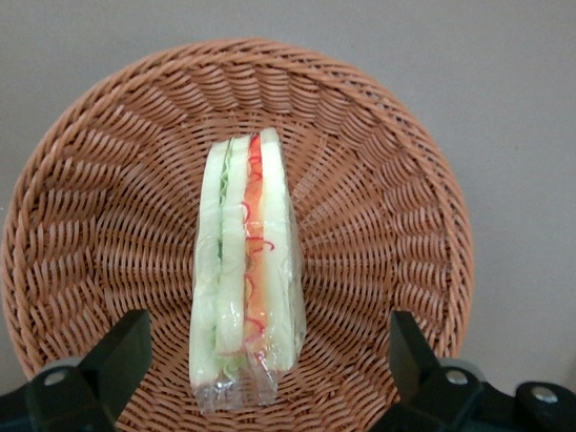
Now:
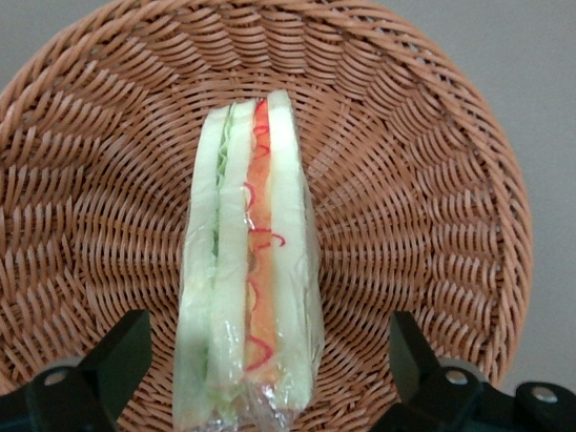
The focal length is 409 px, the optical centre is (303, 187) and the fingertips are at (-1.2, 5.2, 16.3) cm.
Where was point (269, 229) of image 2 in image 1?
[262, 237]
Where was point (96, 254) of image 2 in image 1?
[114, 264]
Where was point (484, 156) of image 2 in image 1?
[431, 180]
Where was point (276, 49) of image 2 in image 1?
[267, 95]
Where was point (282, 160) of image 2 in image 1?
[271, 184]
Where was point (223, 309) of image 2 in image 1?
[227, 296]
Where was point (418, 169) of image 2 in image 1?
[384, 191]
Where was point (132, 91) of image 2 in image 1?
[149, 128]
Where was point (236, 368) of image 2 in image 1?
[238, 338]
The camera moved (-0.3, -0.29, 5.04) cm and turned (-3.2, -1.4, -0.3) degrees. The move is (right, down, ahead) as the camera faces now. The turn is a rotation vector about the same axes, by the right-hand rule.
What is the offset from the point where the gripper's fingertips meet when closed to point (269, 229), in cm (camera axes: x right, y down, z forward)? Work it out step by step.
Match in image 1: (262, 237)
Lens distortion: small
With the camera's turn undone = (262, 237) rotated by (3.2, 1.4, 0.3) degrees = (272, 214)
Shift in y = 214 - 229 = -15 px
Pixels from centre = 214 - 187 = 27 px
Depth = (focal length · move down - pixels from centre · move ahead) / shift = (409 · (-0.29) - 27 · 5.04) / (-15) = (-118.61 - 136.08) / (-15) = -254.69 / (-15) = 17.0 cm
Right of the camera = (x - centre x) · depth / focal length = (269 - 303) · 17.0 / 409 = -1.4 cm
Down from the camera = (y - centre y) · depth / focal length = (229 - 187) · 17.0 / 409 = 1.7 cm
From the fingertips = (right, down, depth) - fingertips = (-1.4, 1.7, 17.0) - (-1.2, 5.2, 16.3) = (-0.2, -3.5, 0.7) cm
Between the fingers? no
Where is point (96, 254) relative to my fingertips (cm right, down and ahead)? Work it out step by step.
Match in image 1: (114, 264)
Lens distortion: small
With the camera's turn undone = (114, 264) rotated by (3.2, 1.4, 0.3) degrees = (127, 239)
Shift in x = 127 - 96 = 31 px
Pixels from centre = 127 - 303 = -176 px
Depth = (focal length · move right - pixels from centre · move ahead) / shift = (409 · (-0.3) - (-176) · 5.04) / 31 = (-122.7 - (-887.04)) / 31 = 764.34 / 31 = 24.7 cm
Right of the camera ≈ -12.7 cm
Down from the camera ≈ 4.1 cm
From the fingertips = (right, down, depth) - fingertips = (-12.7, 4.1, 24.7) - (-1.2, 5.2, 16.3) = (-11.5, -1.1, 8.4) cm
Between the fingers? no
